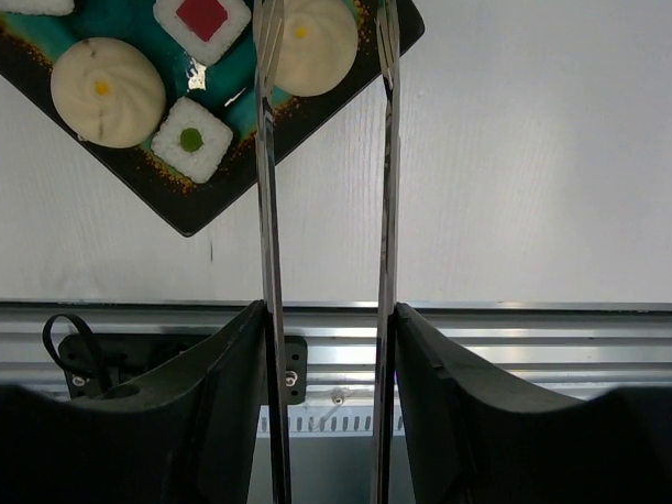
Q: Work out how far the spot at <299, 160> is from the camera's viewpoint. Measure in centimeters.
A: 30.2
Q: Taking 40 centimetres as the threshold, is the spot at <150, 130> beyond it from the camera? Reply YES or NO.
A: NO
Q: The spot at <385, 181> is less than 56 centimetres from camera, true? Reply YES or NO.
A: YES
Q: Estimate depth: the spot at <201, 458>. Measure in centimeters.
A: 7.4
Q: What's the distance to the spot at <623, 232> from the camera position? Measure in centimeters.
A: 34.8
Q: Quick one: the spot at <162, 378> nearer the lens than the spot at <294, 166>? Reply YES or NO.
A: YES
